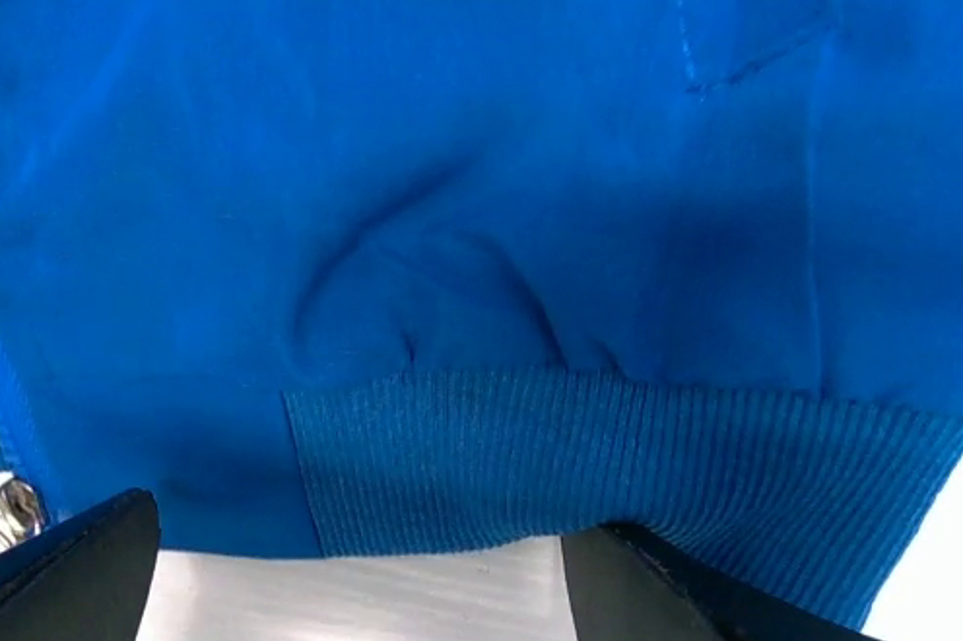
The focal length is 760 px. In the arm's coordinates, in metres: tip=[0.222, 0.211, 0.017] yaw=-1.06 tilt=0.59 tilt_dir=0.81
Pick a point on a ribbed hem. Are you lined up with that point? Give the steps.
Ribbed hem: pixel (624, 465)
Going straight down, the gripper lands at: (358, 511)
Gap right in the image ≈ 0.047 m
Gap up in the image ≈ 0.018 m
Image right, in the arm's axes = (cos(yaw), sin(yaw)) = (cos(-1.06), sin(-1.06)) = (0.489, -0.872)
Image up, in the arm's axes = (-sin(yaw), cos(yaw)) = (0.872, 0.489)
Move = gap right × image right + gap up × image up = 0.047 × (0.489, -0.872) + 0.018 × (0.872, 0.489) = (0.039, -0.032) m
New position = tip + move = (0.222, 0.211) + (0.039, -0.032) = (0.261, 0.179) m
Length of the move = √(0.039² + (-0.032)²) = 0.050 m
Lined up (within 0.02 m)? 0.050 ≥ 0.02, so no
